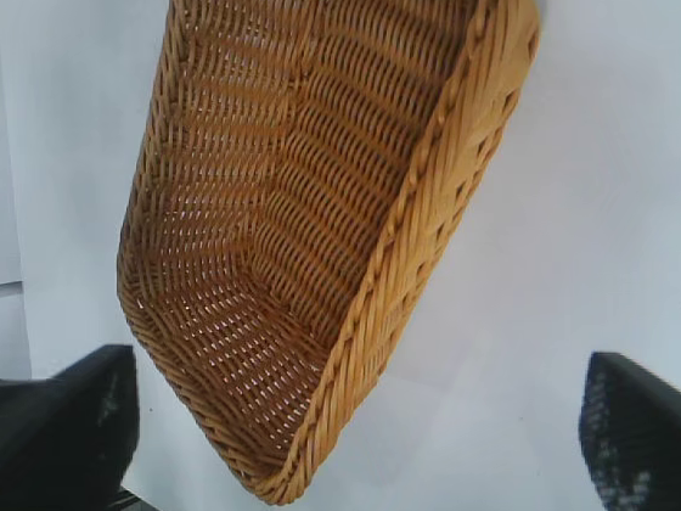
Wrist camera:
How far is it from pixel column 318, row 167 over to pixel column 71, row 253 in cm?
~37.6 centimeters

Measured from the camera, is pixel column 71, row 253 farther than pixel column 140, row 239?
yes

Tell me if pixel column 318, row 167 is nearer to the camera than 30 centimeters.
no

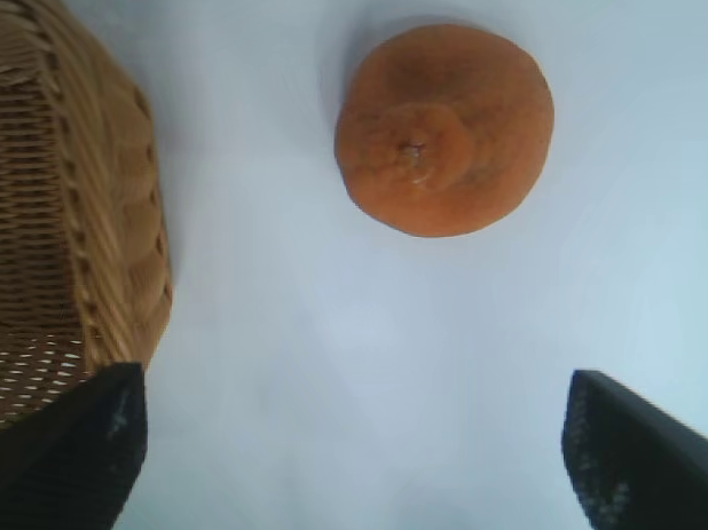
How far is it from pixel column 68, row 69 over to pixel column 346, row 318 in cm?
~16.7 centimeters

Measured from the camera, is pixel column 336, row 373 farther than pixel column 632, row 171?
yes

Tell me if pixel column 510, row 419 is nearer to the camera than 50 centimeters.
yes

